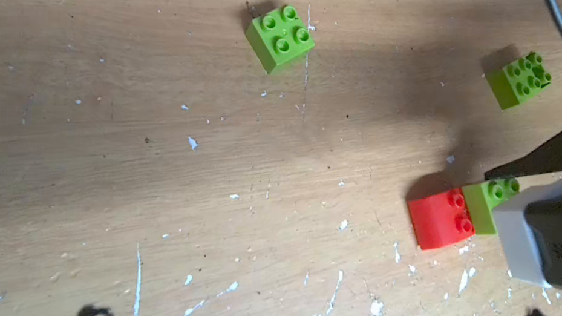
Operator: Looking at the picture, what's the actual width of the red plastic brick located at (x=443, y=224)?
Robot: 3.9 cm
